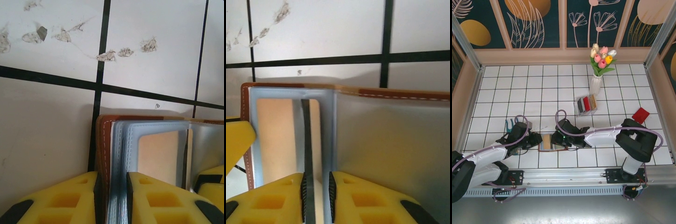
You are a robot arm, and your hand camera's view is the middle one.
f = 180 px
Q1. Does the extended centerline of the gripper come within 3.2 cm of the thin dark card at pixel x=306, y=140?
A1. Yes.

